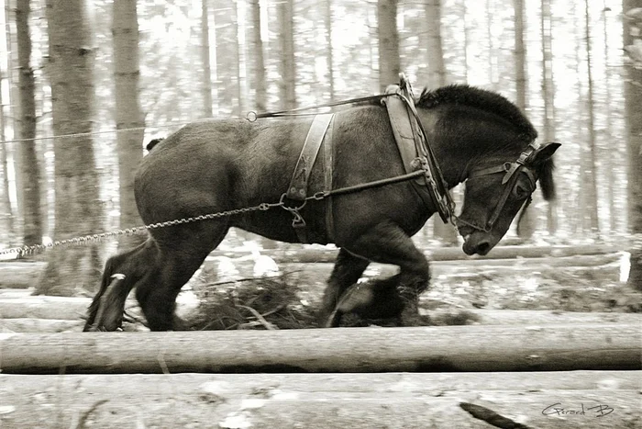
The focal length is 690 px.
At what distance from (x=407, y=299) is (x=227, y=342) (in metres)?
1.47

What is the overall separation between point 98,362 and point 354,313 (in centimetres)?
174

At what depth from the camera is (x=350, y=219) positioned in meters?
4.61

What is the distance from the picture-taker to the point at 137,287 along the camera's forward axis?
4.88 metres

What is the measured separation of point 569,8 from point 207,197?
72.4 feet

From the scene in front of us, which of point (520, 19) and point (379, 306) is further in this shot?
point (520, 19)

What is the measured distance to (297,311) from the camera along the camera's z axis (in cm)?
525

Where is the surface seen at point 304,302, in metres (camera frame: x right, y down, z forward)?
(-0.13, 0.71, 5.50)

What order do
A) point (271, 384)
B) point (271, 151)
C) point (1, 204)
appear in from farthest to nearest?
1. point (1, 204)
2. point (271, 151)
3. point (271, 384)

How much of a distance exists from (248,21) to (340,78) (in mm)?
4644

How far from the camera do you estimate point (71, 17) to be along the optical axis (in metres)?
6.88

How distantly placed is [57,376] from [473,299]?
13.3 feet

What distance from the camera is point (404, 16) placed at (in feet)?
58.7

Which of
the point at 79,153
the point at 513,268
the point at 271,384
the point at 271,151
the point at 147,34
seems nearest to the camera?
the point at 271,384

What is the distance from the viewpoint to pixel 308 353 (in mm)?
3719

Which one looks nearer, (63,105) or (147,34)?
(63,105)

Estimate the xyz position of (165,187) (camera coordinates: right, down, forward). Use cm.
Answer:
(-108, -19, 477)

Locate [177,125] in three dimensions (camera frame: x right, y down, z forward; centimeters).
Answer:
(-106, -66, 507)

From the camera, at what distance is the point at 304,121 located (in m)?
4.95

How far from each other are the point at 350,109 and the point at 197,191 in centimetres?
125

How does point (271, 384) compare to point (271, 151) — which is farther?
point (271, 151)

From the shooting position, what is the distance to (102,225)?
6977 millimetres

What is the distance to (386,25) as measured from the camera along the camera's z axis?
33.3 feet
